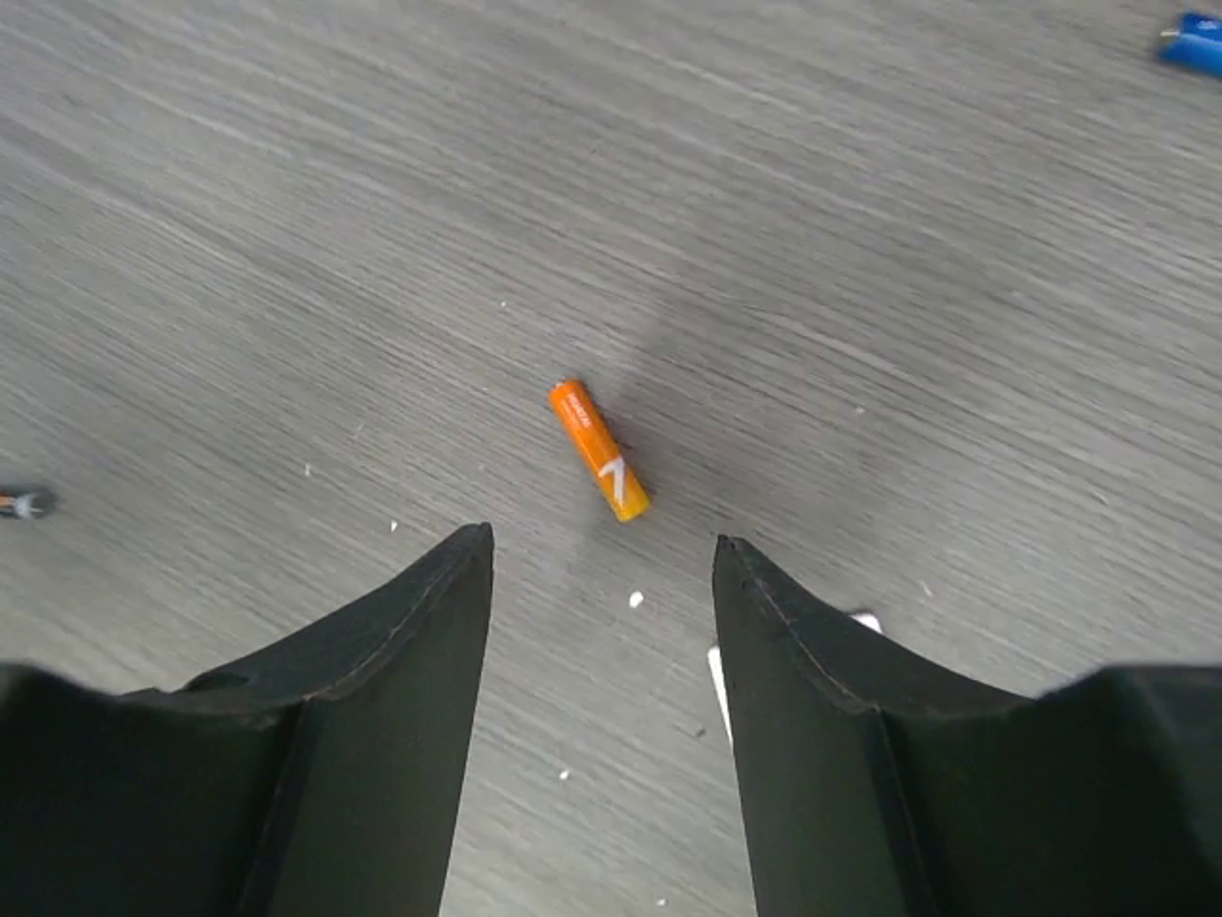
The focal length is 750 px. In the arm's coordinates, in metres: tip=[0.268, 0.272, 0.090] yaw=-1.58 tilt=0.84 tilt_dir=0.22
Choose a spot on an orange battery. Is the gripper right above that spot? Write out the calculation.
Orange battery: at (621, 488)
Going straight down, the gripper lands at: (663, 506)
Gap right in the picture ≈ -0.010 m
Gap up in the picture ≈ 0.006 m
Picture right, in the arm's axes = (cos(yaw), sin(yaw)) = (cos(-1.58), sin(-1.58)) = (-0.009, -1.000)
Picture up, in the arm's axes = (-sin(yaw), cos(yaw)) = (1.000, -0.009)
Move = gap right × picture right + gap up × picture up = -0.010 × (-0.009, -1.000) + 0.006 × (1.000, -0.009) = (0.006, 0.010) m
New position = tip + move = (0.268, 0.272) + (0.006, 0.010) = (0.274, 0.282) m
Distance to move = √(0.006² + 0.010²) = 0.012 m
Lined up (within 0.02 m)? 0.012 < 0.02, so yes
